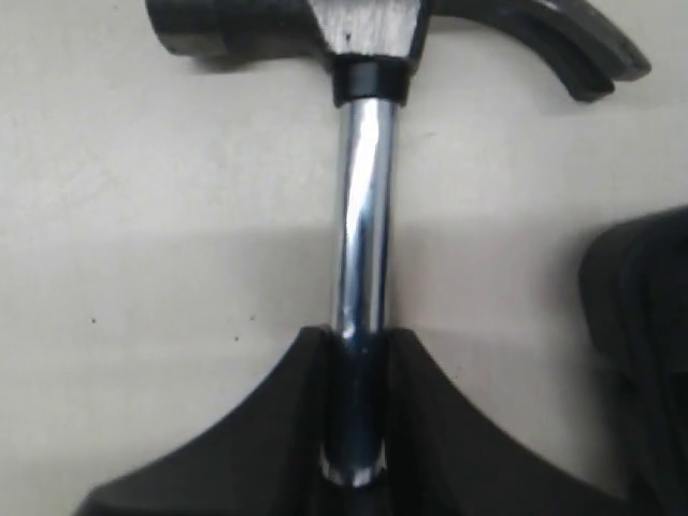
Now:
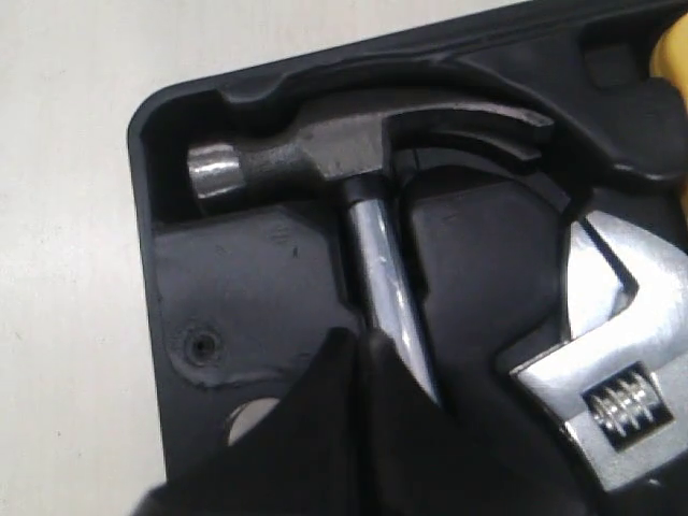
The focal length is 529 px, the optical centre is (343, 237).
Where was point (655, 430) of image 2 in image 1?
out of view
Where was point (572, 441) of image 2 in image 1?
out of view
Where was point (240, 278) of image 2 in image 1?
out of view
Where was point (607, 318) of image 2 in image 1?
out of view
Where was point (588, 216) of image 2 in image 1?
out of view
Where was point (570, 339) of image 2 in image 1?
out of view
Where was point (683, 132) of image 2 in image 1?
out of view
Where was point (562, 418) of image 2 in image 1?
out of view
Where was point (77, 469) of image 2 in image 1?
out of view
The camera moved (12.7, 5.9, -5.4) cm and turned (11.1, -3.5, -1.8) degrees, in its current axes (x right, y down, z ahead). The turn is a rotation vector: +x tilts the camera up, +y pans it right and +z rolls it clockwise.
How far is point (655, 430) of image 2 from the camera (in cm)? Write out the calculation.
In image 1: out of view, so can't triangulate
Depth ≈ 13.0 cm
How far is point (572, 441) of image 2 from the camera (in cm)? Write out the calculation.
In image 1: out of view, so can't triangulate
Depth ≈ 13.2 cm
